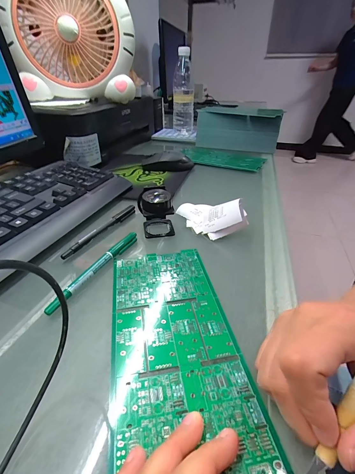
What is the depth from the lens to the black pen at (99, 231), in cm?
34.0
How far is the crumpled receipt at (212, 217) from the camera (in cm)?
35.9
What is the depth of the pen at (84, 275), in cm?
27.5
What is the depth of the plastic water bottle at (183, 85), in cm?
75.3
